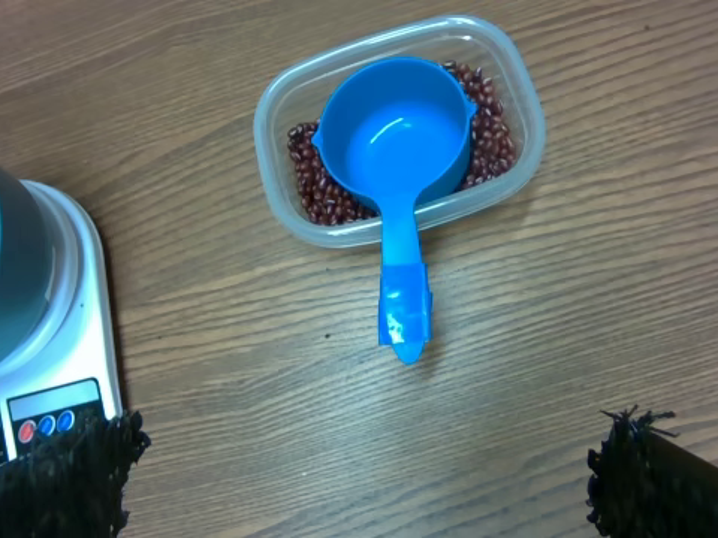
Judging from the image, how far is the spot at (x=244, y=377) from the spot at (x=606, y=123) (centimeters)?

30.2 cm

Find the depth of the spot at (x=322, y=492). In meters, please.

0.309 m

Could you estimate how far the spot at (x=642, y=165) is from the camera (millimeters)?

316 mm

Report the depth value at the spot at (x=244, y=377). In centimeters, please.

33.1 cm

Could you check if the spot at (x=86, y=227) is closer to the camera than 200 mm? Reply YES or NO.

NO

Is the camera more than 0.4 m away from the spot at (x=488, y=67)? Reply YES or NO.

NO

